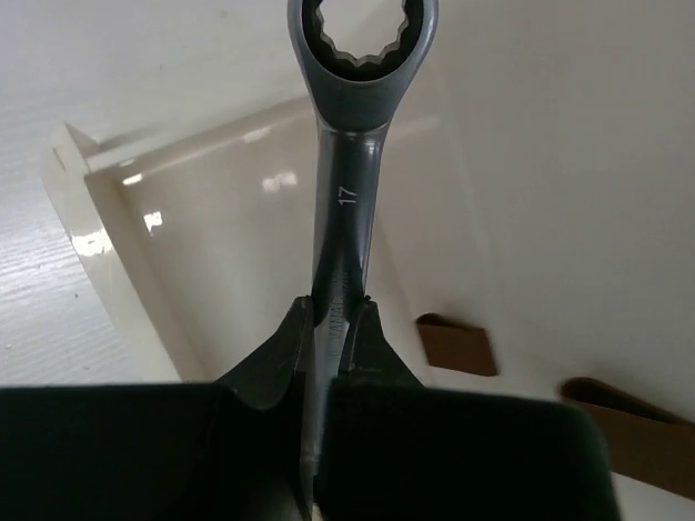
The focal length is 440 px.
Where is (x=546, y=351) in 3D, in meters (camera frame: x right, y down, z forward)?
(0.061, 0.028, 0.132)

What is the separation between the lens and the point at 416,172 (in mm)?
163

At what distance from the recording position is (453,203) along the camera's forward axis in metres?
0.148

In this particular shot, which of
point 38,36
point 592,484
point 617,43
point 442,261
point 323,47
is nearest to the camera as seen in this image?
point 592,484

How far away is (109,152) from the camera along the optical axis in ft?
0.754

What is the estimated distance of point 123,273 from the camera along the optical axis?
240 mm

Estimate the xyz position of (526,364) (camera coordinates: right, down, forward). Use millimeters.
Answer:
(60, 35, 145)

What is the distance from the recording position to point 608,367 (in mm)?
112

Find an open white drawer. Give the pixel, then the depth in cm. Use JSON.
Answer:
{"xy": [212, 248], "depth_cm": 25.5}

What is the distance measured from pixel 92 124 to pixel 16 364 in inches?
5.24

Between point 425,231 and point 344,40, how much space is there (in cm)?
15.5

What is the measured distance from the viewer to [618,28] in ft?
0.260

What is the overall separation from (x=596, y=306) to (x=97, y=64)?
0.818 feet

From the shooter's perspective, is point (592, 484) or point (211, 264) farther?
point (211, 264)

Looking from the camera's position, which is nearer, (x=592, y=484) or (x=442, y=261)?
(x=592, y=484)

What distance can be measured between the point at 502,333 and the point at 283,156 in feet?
0.553

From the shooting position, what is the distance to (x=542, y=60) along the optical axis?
0.316ft

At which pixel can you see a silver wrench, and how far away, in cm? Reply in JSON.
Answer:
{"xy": [348, 181], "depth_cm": 12.0}

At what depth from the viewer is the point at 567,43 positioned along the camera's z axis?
0.293 feet
